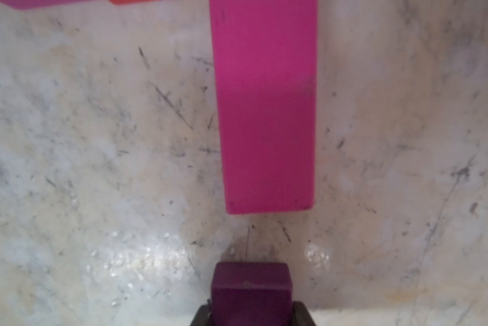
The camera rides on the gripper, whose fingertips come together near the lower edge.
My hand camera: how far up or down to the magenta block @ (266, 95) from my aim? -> Around 3.1in up, I think.
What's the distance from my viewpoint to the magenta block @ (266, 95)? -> Approximately 2.8in.
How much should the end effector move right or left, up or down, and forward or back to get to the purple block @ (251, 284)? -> That's 0.0in to the right, 0.8in up and 0.0in forward.
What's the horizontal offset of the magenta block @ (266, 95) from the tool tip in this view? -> 0.2in to the right, approximately.
